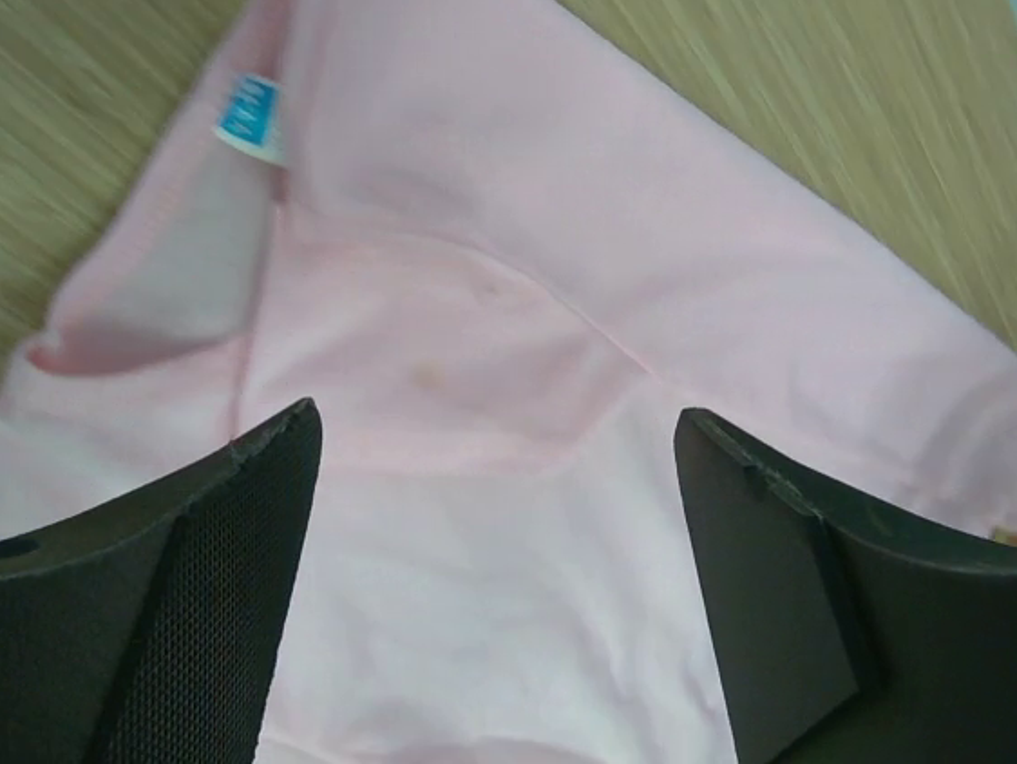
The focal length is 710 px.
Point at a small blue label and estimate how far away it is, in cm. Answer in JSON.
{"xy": [247, 120], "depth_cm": 22.7}
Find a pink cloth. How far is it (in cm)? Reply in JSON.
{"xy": [507, 257], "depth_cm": 28.1}
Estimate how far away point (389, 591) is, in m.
0.299
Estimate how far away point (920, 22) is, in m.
0.351
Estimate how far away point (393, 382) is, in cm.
27.3
